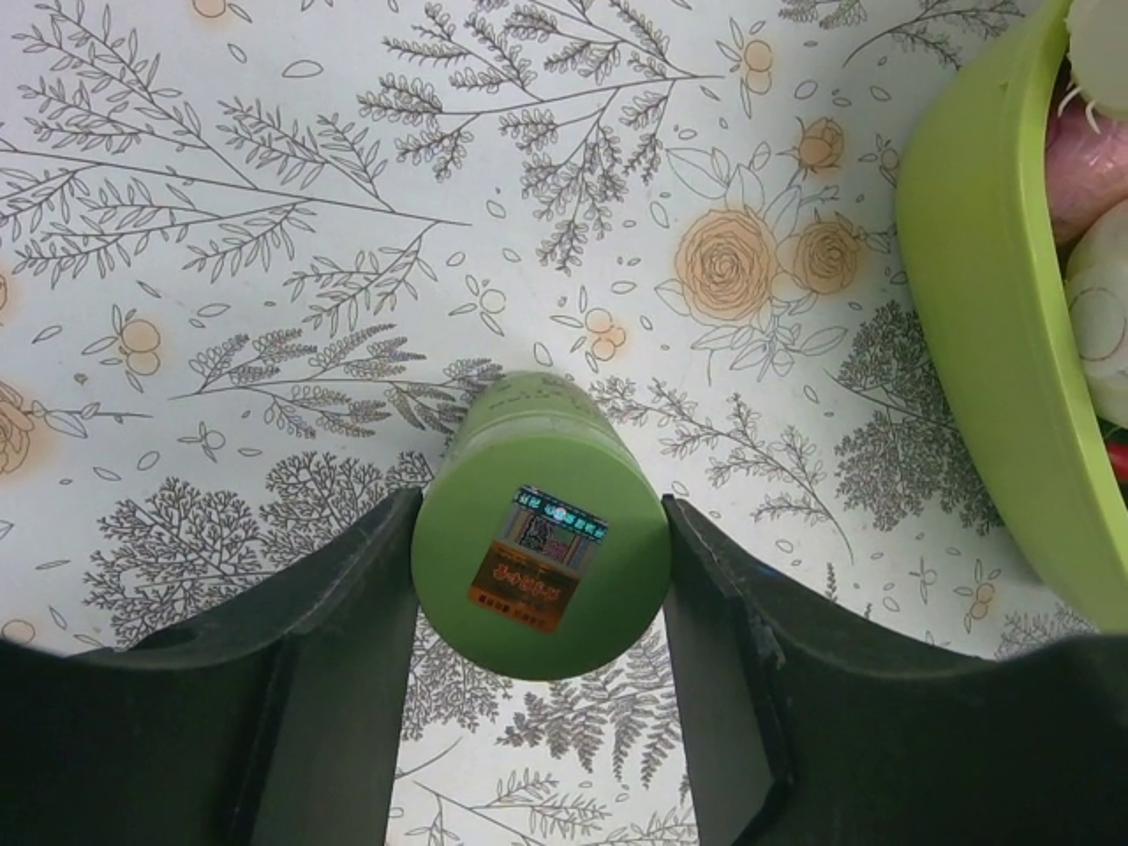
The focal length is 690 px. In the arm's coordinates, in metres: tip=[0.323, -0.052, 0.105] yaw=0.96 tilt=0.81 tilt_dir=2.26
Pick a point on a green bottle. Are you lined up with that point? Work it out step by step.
Green bottle: pixel (538, 538)
Spot straight below the gripper: (543, 512)
Offset right in the picture ≈ -0.006 m
Offset up in the picture ≈ 0.000 m
Picture right, in the arm's axes = (cos(yaw), sin(yaw)) = (cos(0.96), sin(0.96)) = (0.574, 0.819)
Picture up, in the arm's axes = (-sin(yaw), cos(yaw)) = (-0.819, 0.574)
Move = offset right × picture right + offset up × picture up = -0.006 × (0.574, 0.819) + 0.000 × (-0.819, 0.574) = (-0.003, -0.005) m
Target = tip + move = (0.323, -0.052) + (-0.003, -0.005) = (0.320, -0.057) m
Length of the move = √((-0.003)² + (-0.005)²) = 0.006 m
Lined up (within 0.02 m)? 0.006 < 0.02, so yes
